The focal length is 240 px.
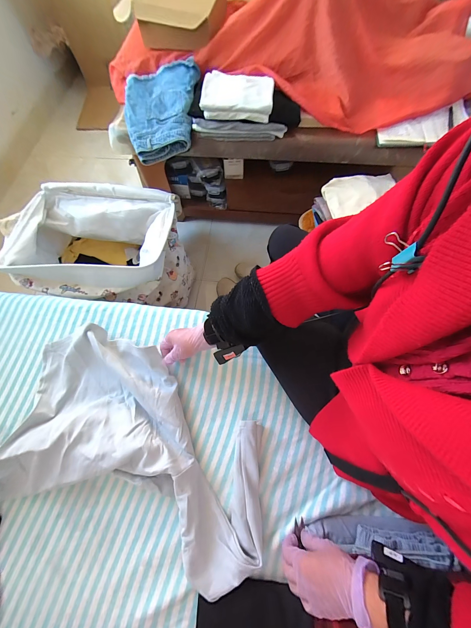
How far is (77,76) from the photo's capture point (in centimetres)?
170.7

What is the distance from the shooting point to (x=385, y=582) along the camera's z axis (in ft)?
1.090

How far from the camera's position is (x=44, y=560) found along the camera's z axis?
0.470 meters

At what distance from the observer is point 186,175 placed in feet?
3.660

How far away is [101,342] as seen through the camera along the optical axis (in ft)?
1.916

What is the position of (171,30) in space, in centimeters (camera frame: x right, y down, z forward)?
(-21.2, -94.6, 81.4)

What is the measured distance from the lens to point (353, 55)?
31.94 inches

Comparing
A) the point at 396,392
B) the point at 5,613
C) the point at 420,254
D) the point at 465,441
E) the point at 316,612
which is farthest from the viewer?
the point at 5,613

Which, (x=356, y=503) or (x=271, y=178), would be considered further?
(x=271, y=178)

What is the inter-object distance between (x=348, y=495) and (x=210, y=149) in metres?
1.071

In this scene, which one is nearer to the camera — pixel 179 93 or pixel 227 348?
pixel 227 348

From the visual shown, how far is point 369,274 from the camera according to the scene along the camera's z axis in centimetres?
28.8

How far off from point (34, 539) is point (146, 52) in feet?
4.763

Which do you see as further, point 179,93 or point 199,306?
point 199,306

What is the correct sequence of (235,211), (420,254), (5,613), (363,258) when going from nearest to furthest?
(420,254) < (363,258) < (5,613) < (235,211)

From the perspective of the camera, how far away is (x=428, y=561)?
0.406 m

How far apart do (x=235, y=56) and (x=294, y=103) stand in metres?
0.277

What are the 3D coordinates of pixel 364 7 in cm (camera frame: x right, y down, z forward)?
(41.1, -97.7, 77.7)

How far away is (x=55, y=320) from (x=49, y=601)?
1.836 ft

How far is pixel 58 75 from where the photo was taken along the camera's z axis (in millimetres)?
1603

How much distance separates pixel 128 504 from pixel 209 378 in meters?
0.292

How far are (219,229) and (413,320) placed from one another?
1.164 metres

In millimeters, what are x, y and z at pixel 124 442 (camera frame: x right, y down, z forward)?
(-219, 254, 480)
